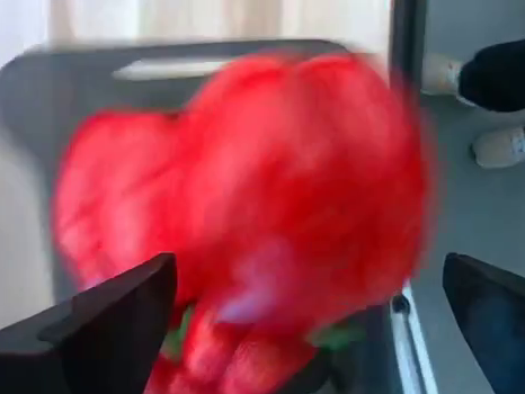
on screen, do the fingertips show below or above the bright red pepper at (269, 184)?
below

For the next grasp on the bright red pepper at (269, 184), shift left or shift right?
left

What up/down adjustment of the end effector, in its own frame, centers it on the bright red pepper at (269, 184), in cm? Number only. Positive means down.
-2.3

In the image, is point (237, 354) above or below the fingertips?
below

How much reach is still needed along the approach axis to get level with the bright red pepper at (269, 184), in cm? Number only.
1.1

